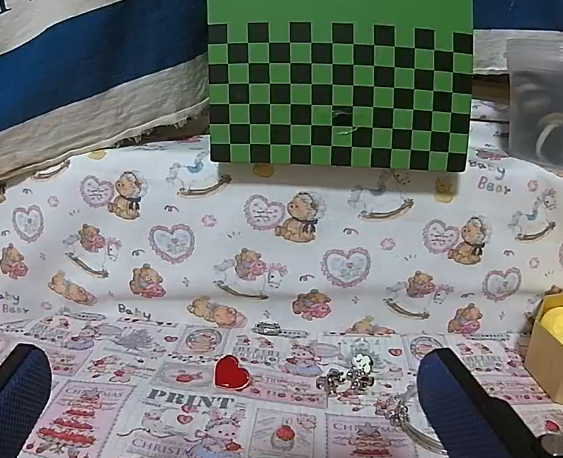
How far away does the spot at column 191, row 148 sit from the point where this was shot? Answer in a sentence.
Looking through the camera, the spot at column 191, row 148 is about 323 millimetres away.
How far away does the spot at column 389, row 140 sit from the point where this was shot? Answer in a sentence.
Looking through the camera, the spot at column 389, row 140 is about 270 millimetres away.
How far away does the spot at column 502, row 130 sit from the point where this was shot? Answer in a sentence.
Looking through the camera, the spot at column 502, row 130 is about 384 millimetres away.
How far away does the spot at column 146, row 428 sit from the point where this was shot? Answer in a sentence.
Looking through the camera, the spot at column 146, row 428 is about 221 millimetres away.
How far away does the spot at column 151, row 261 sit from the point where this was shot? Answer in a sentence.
Looking through the camera, the spot at column 151, row 261 is about 328 millimetres away.
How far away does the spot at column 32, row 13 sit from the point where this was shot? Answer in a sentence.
Looking through the camera, the spot at column 32, row 13 is about 260 millimetres away.
